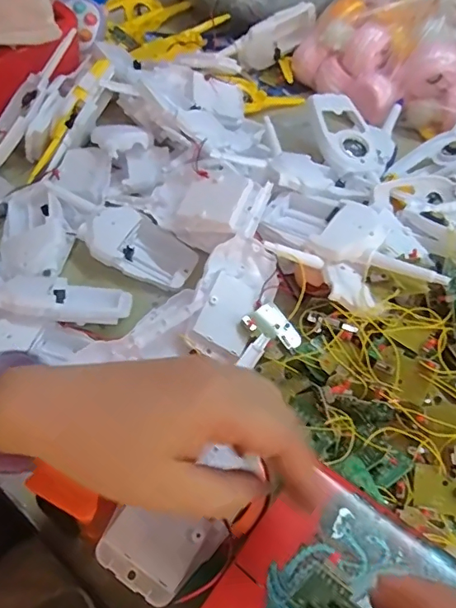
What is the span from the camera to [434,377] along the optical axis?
36.5 centimetres

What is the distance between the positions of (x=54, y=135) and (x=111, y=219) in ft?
0.441

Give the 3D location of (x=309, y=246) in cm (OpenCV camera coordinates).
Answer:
(6.7, -4.8, 40.5)

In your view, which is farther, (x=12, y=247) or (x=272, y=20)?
(x=272, y=20)

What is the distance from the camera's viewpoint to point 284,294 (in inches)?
17.69

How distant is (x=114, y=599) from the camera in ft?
0.987

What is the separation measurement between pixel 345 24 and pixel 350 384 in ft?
1.525

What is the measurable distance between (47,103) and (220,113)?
19.0cm

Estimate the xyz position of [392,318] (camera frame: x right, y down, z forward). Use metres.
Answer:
(0.131, 0.012, 0.394)

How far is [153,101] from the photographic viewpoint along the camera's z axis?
495 mm

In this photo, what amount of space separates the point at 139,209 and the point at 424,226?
0.268 m

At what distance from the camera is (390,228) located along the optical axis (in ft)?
1.322

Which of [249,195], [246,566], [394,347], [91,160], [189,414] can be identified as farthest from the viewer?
[91,160]

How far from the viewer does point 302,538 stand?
0.817ft

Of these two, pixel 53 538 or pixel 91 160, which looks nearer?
pixel 53 538

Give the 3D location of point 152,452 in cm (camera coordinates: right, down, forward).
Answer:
(-3.1, 6.0, 19.3)

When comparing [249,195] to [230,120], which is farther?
[230,120]

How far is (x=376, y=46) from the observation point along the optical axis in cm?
58.6

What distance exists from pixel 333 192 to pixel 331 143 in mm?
73

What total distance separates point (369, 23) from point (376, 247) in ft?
1.134

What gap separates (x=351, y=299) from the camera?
15.29 inches

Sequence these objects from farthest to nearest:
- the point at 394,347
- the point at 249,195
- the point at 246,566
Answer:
the point at 249,195 > the point at 394,347 > the point at 246,566

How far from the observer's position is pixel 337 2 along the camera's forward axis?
622mm
